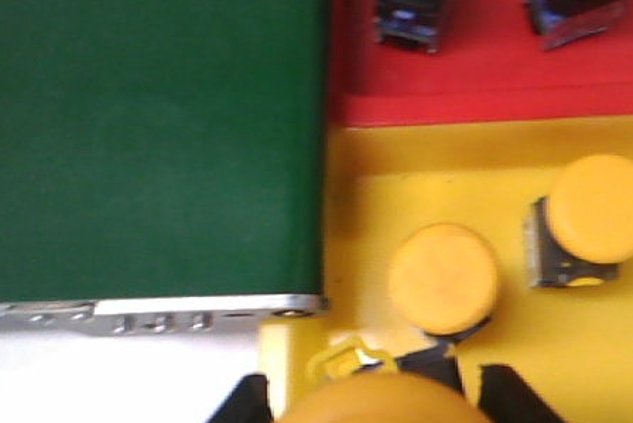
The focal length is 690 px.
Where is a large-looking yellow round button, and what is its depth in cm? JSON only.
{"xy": [605, 197], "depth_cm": 23.5}
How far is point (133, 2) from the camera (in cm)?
27.3
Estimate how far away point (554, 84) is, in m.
0.325
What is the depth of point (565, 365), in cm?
29.7
